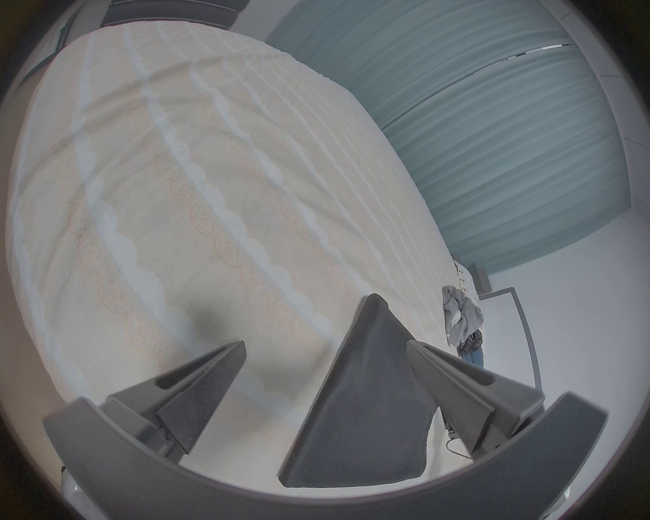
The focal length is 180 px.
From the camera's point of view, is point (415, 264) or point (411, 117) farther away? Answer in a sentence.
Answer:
Comparing how far point (411, 117) and point (415, 264) are from the camera, the farther is point (411, 117).
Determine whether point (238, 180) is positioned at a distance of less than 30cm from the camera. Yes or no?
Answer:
yes
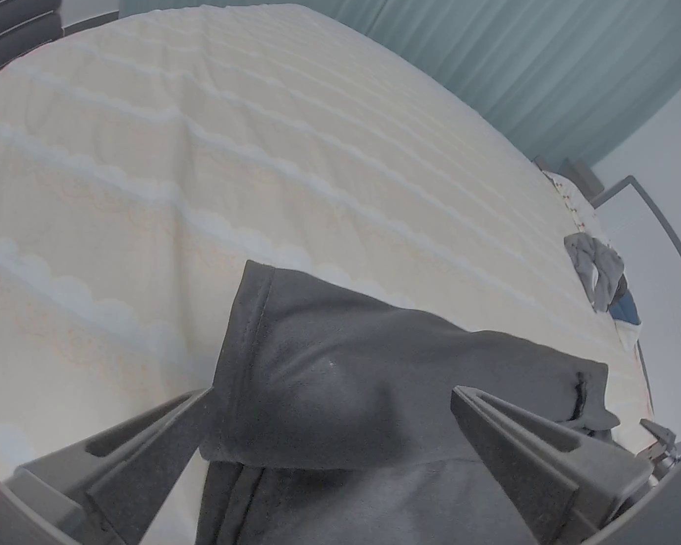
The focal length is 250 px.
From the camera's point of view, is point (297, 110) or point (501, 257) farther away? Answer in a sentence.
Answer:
Comparing how far point (501, 257) and point (297, 110) are from the camera, the farther is point (501, 257).
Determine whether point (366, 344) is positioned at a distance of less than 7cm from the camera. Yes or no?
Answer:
no
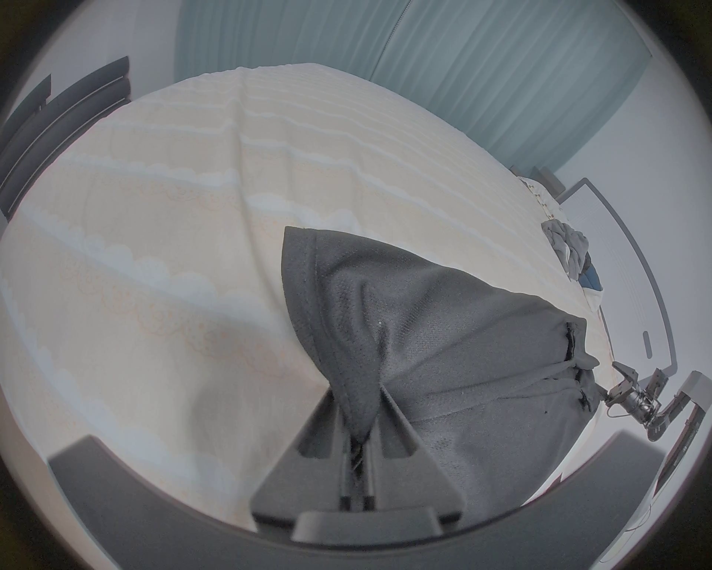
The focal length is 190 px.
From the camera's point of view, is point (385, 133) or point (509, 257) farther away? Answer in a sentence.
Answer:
Comparing how far point (509, 257) and point (385, 133) are from the camera, the farther is point (385, 133).
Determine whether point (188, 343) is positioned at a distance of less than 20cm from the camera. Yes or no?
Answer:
yes
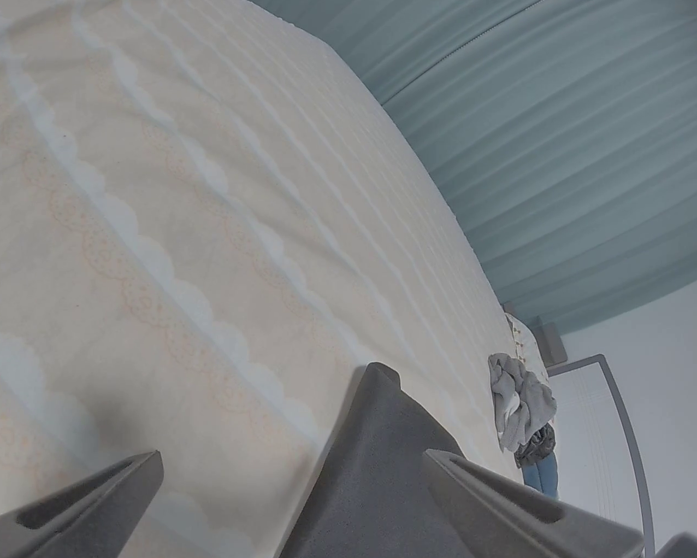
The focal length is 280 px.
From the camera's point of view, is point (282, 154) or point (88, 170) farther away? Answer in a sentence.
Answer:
Comparing how far point (88, 170) and point (282, 154) are from the camera, the farther is point (282, 154).
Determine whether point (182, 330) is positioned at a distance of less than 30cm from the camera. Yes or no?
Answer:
yes
